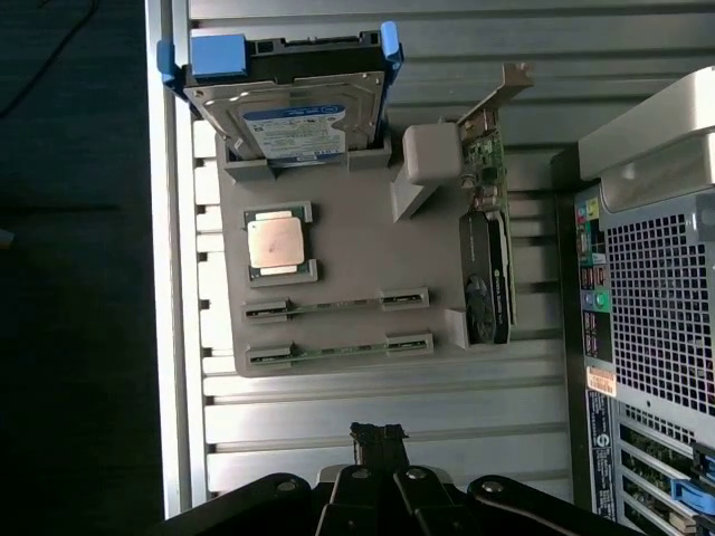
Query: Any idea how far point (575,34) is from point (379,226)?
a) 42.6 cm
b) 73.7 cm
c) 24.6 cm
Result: c)
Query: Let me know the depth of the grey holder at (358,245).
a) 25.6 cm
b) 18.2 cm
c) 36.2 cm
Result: c)
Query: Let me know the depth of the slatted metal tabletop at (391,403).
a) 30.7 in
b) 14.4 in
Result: b)
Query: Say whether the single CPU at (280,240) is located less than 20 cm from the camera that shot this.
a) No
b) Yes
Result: a)
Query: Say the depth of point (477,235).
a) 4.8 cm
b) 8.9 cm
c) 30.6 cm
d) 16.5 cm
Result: c)
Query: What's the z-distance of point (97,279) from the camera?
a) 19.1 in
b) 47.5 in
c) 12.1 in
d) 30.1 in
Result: b)
